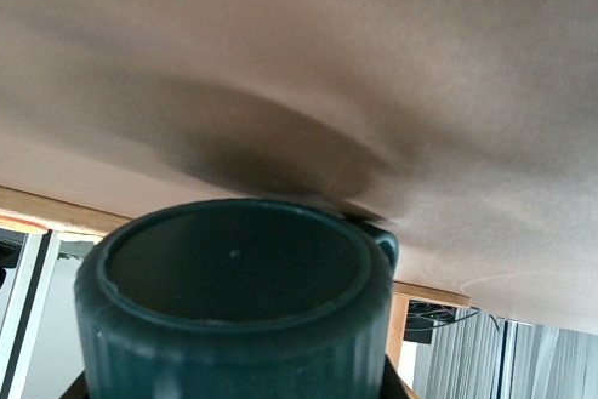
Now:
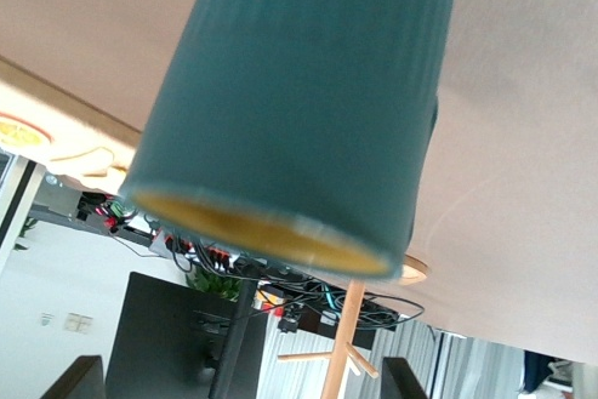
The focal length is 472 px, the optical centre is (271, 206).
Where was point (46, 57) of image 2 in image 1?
[2, 181]
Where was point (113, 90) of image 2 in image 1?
[81, 199]
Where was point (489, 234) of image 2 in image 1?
[529, 293]
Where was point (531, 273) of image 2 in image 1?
[589, 312]
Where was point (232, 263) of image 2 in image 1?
hidden
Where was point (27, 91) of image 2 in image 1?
out of view
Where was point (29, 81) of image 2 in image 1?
[0, 194]
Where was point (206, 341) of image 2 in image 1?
hidden
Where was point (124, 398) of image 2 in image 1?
out of view
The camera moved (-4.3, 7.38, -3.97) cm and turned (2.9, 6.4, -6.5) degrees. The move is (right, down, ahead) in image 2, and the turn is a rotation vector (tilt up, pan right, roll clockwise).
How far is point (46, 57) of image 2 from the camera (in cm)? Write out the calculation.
Match in image 1: (2, 181)
Lens distortion: small
Corrected for the turn = (2, 181) rotated by (-2.9, -6.4, 6.5) degrees = (-68, 168)
Disparity in x = -68 - 46 = -114 px
Pixels from centre = -68 - 271 = -339 px
Depth = (focal length * move right - pixels from centre * move ahead) / disparity = (472 * (-4.3) - (-339) * (-3.97)) / (-114) = (-2029.6 - 1345.83) / (-114) = -3375.43 / (-114) = 29.6 cm
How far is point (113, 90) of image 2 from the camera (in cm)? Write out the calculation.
Match in image 1: (81, 199)
Lens distortion: small
Corrected for the turn = (81, 199) rotated by (-2.9, -6.4, 6.5) degrees = (18, 197)
Disparity in y = 197 - 90 = 107 px
Pixels from centre = 197 - 206 = -9 px
Depth = (focal length * move down - pixels from centre * move ahead) / disparity = (472 * 7.38 - (-9) * (-3.97)) / 107 = (3483.36 - 35.73) / 107 = 3447.63 / 107 = 32.2 cm
